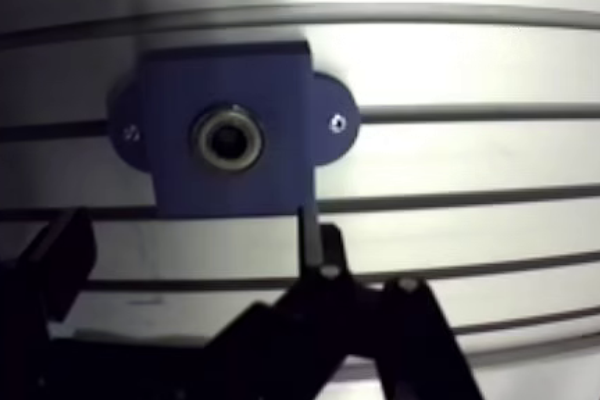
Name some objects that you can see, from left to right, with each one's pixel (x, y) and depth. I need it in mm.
1. blue mounting block: [236, 129]; 229 mm
2. metal ring: [236, 118]; 224 mm

